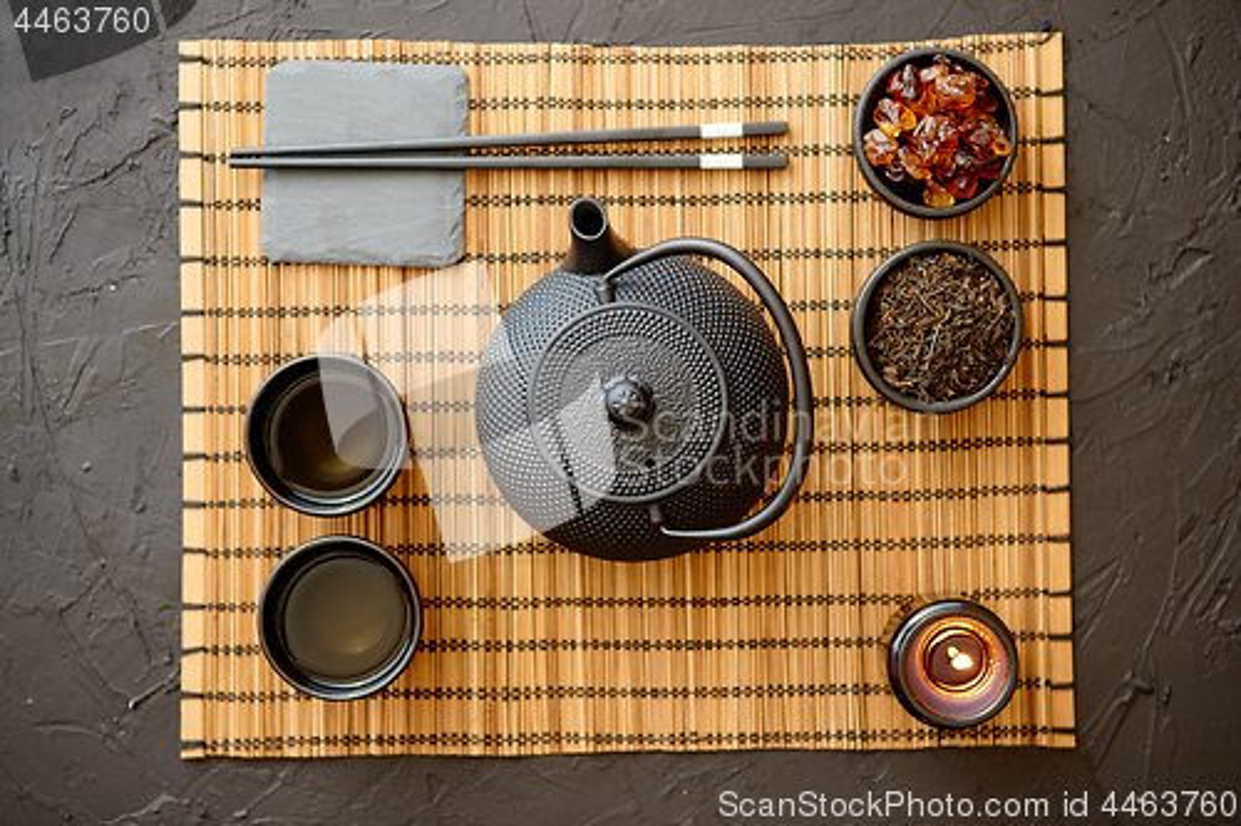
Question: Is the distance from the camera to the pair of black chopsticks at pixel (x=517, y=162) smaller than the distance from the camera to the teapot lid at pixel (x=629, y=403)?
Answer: no

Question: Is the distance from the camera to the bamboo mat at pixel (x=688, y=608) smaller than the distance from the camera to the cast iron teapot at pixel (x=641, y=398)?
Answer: no

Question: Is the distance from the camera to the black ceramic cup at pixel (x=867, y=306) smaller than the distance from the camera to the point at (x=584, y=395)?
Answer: no

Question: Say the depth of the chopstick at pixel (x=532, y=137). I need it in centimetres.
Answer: 39.3 centimetres

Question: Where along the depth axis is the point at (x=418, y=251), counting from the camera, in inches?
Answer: 15.7 inches

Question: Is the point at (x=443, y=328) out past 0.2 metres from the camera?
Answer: yes

